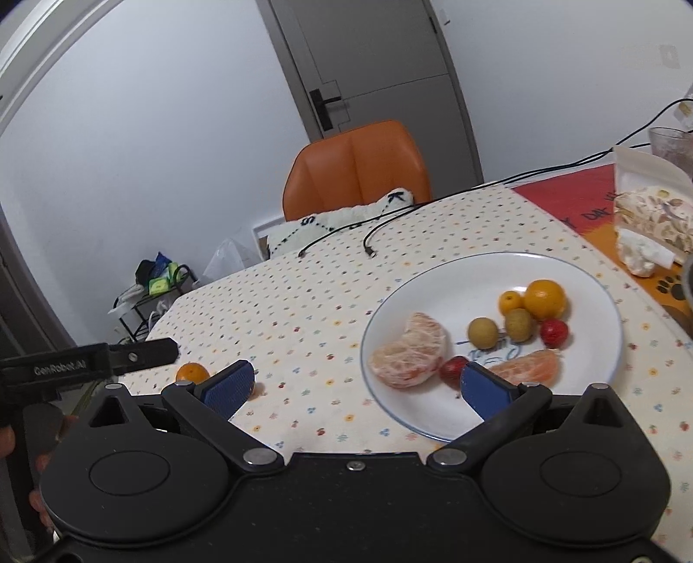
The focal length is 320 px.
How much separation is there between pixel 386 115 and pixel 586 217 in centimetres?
144.4

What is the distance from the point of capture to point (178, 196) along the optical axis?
166.4cm

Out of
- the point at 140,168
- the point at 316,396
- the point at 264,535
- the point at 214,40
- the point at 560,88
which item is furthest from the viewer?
the point at 140,168

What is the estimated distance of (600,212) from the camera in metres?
0.367

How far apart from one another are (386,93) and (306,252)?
1349 mm

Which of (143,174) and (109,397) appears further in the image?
(143,174)

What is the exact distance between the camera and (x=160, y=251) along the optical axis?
180.9 cm

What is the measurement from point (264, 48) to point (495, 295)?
174.7 cm

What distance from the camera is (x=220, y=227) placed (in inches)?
70.20

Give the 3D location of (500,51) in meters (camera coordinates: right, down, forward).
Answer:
(0.574, -0.942, 0.946)

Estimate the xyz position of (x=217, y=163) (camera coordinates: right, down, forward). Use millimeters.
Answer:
(-786, -688, 1607)

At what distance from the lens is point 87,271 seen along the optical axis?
5.921 ft

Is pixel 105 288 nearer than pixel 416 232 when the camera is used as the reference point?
No

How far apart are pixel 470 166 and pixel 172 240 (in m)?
1.865

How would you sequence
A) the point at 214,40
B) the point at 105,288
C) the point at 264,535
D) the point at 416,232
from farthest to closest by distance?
the point at 105,288 > the point at 214,40 > the point at 416,232 > the point at 264,535

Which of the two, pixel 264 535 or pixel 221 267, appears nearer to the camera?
pixel 264 535

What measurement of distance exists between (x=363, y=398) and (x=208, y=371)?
0.216m

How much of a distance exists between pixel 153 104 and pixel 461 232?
1891 millimetres

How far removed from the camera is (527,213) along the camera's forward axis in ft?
1.390

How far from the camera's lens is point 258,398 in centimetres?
29.6

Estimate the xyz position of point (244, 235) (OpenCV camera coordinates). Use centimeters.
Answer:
(-65.8, -29.9, 180.7)

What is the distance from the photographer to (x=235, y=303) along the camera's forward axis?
0.498 metres

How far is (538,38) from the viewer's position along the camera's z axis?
2.270 feet
